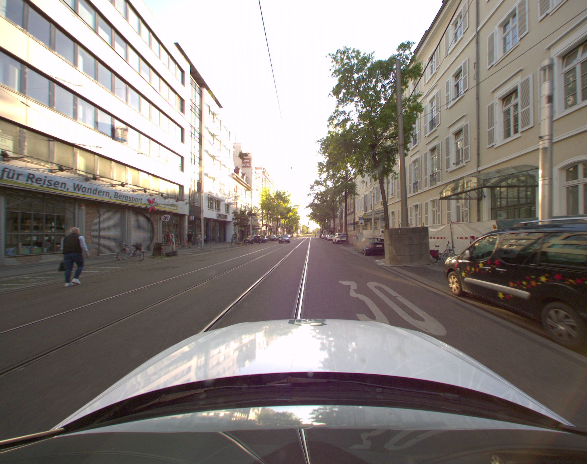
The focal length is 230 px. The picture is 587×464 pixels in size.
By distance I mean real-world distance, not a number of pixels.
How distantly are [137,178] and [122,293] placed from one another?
16611 mm

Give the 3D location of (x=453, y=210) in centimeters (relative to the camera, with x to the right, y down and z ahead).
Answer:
(1034, -134, 1453)

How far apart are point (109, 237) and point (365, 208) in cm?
3295

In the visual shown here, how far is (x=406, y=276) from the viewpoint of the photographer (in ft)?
27.2

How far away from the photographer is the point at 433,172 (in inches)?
667

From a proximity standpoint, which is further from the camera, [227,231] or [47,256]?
[227,231]

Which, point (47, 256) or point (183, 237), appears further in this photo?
point (183, 237)

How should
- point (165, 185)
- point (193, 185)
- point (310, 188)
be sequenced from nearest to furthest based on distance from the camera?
point (165, 185) < point (193, 185) < point (310, 188)

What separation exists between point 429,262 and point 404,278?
14.4 ft

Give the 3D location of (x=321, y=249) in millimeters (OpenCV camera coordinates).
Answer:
(2777, 1644, 22712)

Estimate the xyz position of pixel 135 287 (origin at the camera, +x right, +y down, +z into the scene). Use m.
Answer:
(-4.45, 1.55, 6.81)

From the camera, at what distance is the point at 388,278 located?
25.8ft

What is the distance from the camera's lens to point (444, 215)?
50.9ft

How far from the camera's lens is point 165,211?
22.5 metres

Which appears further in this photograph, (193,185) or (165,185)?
(193,185)

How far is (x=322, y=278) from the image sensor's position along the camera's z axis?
7.88 m

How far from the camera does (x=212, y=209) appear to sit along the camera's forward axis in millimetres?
33211

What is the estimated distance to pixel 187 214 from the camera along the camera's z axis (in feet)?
88.1

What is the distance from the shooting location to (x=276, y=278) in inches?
305

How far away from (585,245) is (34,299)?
10.6 metres

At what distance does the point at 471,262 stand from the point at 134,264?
1454cm

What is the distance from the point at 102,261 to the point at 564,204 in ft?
69.6

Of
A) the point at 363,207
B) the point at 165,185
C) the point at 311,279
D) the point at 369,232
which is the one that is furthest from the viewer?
the point at 363,207
